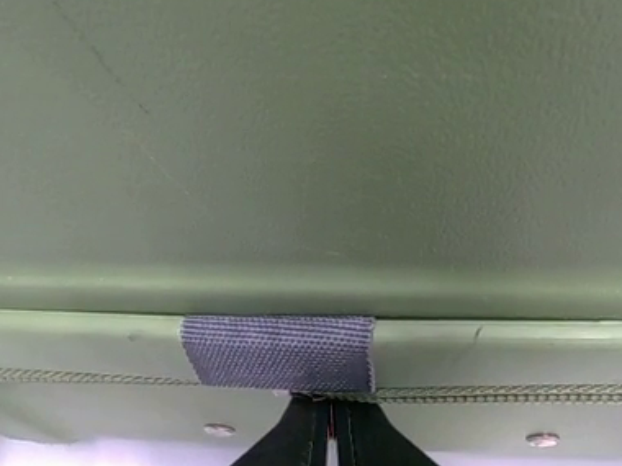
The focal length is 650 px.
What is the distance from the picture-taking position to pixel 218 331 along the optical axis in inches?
4.10

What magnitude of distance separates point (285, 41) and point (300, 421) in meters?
0.068

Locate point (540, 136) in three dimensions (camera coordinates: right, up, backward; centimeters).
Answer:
(2.5, 1.1, -7.1)

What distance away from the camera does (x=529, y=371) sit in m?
0.102

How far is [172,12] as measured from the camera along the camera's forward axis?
0.065 m

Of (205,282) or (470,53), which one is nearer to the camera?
(470,53)

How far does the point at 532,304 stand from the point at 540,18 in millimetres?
47

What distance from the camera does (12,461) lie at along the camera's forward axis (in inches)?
9.79

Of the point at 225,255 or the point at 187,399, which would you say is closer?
the point at 225,255

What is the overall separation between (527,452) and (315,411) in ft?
0.370

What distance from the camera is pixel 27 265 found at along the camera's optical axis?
0.103 meters

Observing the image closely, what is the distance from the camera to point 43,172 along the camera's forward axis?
0.086 metres

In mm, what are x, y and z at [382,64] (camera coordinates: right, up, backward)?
(7, 17, -66)

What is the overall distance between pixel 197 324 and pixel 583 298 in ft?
0.197

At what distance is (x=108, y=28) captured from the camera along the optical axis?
0.068 m

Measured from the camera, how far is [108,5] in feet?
0.216

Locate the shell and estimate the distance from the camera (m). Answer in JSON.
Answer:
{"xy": [334, 94], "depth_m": 0.070}

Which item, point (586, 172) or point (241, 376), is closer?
point (586, 172)
